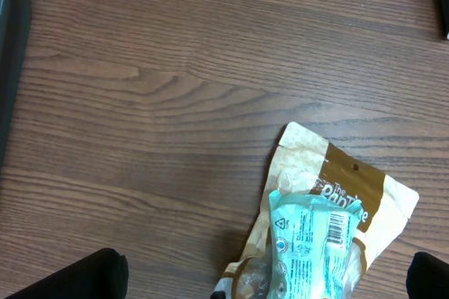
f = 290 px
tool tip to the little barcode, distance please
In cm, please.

16.3

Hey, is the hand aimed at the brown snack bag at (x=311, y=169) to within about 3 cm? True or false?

False.

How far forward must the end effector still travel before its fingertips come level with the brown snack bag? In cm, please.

16.2

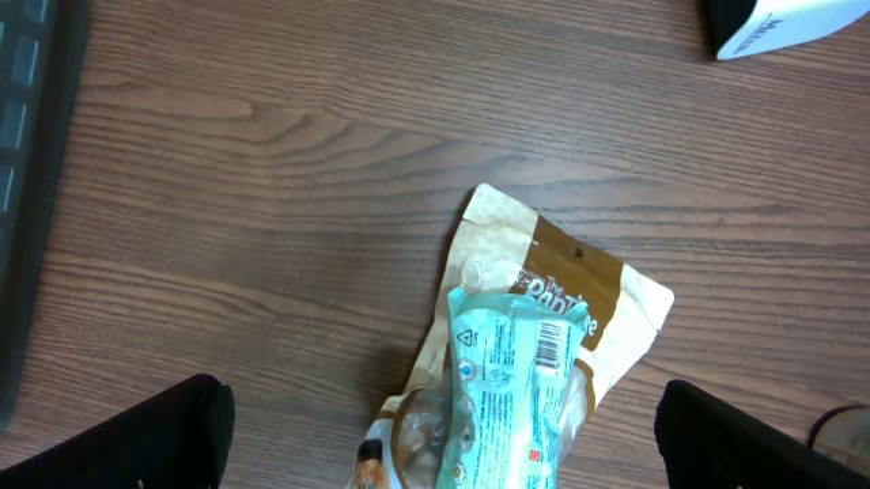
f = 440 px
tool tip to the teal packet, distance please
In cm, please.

15.5

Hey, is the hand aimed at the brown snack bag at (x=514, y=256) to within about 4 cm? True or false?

False.

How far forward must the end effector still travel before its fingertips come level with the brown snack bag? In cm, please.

16.2

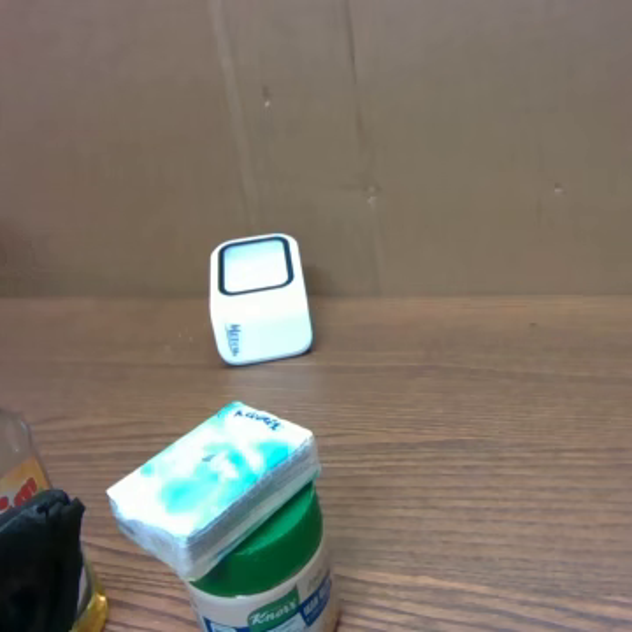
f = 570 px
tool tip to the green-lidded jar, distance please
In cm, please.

16.6

